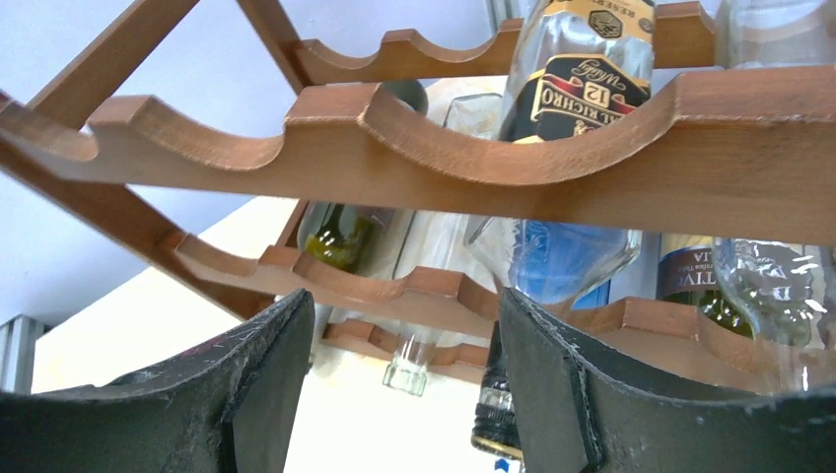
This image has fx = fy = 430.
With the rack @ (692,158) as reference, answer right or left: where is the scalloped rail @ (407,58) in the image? left
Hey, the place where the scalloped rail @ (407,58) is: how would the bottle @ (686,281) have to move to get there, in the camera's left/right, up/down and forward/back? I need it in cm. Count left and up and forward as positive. [+16.9, +16.8, +8.5]
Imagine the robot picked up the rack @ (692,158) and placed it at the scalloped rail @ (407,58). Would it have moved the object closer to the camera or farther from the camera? farther
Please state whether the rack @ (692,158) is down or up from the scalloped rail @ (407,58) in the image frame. down
